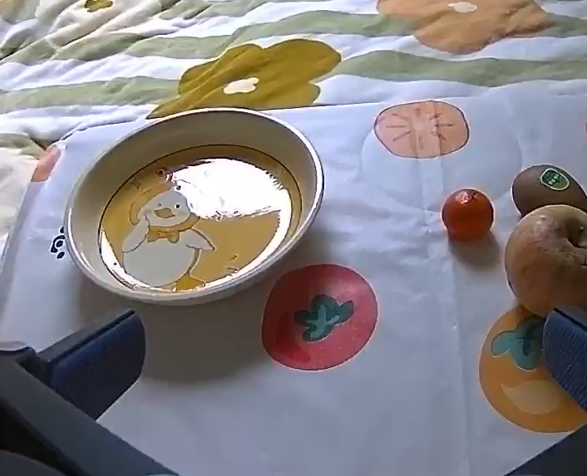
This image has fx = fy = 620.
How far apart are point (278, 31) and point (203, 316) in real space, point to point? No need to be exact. 70 cm
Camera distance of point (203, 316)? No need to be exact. 42 cm
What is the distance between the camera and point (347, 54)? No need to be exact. 93 cm
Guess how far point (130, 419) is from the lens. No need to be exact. 38 cm
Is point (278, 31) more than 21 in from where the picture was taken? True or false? true
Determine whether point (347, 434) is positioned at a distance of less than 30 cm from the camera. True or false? false
